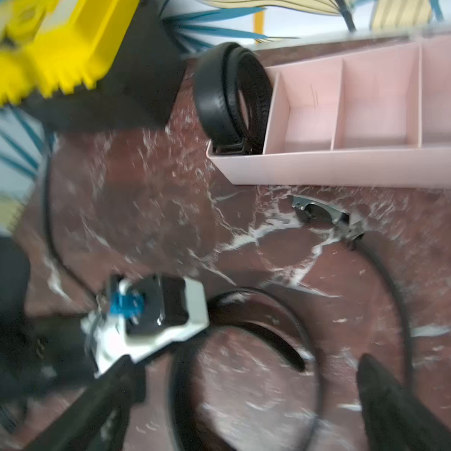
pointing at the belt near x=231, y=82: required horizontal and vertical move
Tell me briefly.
Needs 15 millimetres to the left and 91 millimetres up to point at the belt near x=231, y=82.
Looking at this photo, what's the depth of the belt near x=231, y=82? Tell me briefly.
The belt near x=231, y=82 sits about 251 millimetres away.
